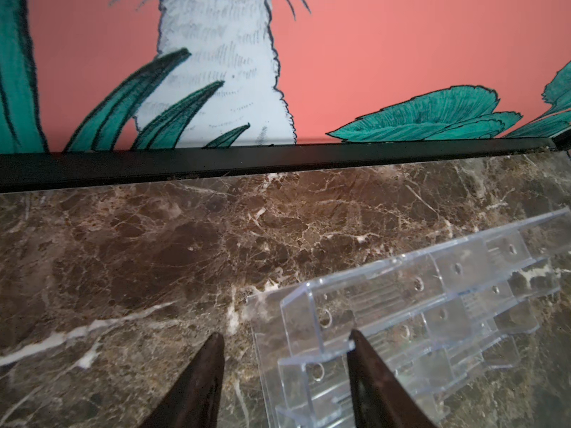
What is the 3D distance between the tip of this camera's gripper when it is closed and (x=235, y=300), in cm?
7.6

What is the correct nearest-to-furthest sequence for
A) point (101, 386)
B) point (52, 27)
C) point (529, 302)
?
point (52, 27), point (101, 386), point (529, 302)

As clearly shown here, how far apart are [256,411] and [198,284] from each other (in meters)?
0.080

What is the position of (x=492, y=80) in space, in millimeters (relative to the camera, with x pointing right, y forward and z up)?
(216, 249, 130)

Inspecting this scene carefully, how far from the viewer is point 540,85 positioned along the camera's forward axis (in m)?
0.287

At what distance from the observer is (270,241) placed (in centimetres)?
18.5

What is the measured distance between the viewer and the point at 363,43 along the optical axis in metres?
0.163

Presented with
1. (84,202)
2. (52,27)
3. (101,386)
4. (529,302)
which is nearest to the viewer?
(52,27)

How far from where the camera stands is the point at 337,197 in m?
0.221

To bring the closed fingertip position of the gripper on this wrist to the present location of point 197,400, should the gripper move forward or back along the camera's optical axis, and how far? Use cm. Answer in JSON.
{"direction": "back", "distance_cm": 2.7}

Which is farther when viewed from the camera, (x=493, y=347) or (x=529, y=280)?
(x=529, y=280)

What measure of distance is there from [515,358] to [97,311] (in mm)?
347

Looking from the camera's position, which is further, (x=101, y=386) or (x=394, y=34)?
(x=394, y=34)

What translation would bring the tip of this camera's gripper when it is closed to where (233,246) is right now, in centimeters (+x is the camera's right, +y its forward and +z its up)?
(-3.6, 7.9, 2.6)

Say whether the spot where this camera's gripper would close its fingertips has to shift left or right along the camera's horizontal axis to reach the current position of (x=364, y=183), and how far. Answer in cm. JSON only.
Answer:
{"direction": "right", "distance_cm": 8.0}

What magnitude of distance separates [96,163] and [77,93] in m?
0.053

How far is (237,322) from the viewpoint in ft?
0.523

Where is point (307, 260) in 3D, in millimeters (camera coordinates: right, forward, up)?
(17, 191, -34)

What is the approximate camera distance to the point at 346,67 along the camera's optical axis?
17.8 centimetres

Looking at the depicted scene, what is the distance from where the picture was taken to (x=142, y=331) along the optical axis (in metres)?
0.141

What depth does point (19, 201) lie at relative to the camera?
0.138 meters

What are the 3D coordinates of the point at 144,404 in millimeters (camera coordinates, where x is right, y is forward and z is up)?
(-76, 132, -96)

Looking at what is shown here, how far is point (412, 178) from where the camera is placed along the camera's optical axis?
0.870 ft

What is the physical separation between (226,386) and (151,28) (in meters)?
0.190

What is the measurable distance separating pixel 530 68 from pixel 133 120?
37.9cm

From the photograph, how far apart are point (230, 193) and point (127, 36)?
0.340 ft

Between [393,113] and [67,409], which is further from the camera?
[393,113]
